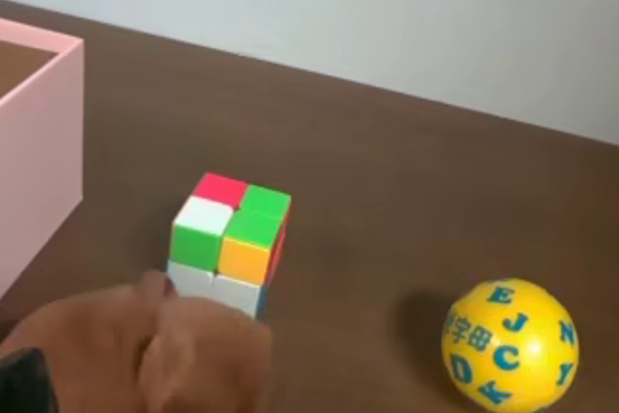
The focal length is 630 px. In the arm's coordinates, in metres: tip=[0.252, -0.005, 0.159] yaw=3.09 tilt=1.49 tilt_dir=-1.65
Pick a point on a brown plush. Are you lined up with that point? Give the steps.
Brown plush: at (157, 356)
Going straight down, the gripper lands: below the image
Offset right in the image: about -0.045 m
Offset up in the image: about 0.084 m
Image right, in the arm's axes = (cos(yaw), sin(yaw)) = (cos(3.09), sin(3.09)) = (-0.999, 0.052)
Image up, in the arm's axes = (-sin(yaw), cos(yaw)) = (-0.052, -0.999)
Move = offset right * image right + offset up * image up = -0.045 * (-0.999, 0.052) + 0.084 * (-0.052, -0.999) = (0.041, -0.086) m
Goal = tip + move = (0.252, -0.005) + (0.041, -0.086) = (0.293, -0.091) m
Length of the move = sqrt(0.041^2 + (-0.086)^2) = 0.095 m
Lined up (within 0.02 m)? 0.095 >= 0.02, so no
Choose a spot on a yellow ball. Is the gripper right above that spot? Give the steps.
Yellow ball: at (508, 330)
Going straight down, the gripper lands: below the image
Offset right in the image: about 0.097 m
Offset up in the image: about 0.140 m
Image right, in the arm's axes = (cos(yaw), sin(yaw)) = (cos(3.09), sin(3.09)) = (-0.999, 0.052)
Image up, in the arm's axes = (-sin(yaw), cos(yaw)) = (-0.052, -0.999)
Move = offset right * image right + offset up * image up = 0.097 * (-0.999, 0.052) + 0.140 * (-0.052, -0.999) = (-0.104, -0.135) m
Goal = tip + move = (0.252, -0.005) + (-0.104, -0.135) = (0.148, -0.140) m
Length of the move = sqrt((-0.104)^2 + (-0.135)^2) = 0.170 m
Lined up (within 0.02 m)? 0.170 >= 0.02, so no
